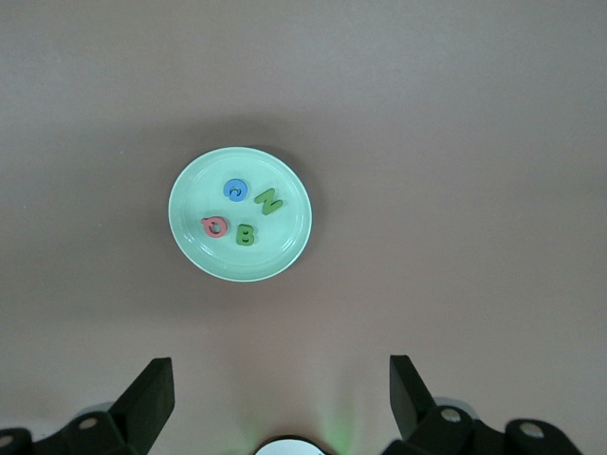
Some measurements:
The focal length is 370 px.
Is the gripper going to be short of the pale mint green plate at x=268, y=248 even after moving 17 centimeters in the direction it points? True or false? true
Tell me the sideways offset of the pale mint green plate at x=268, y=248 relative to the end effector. Something like 4.1 centimeters to the left.
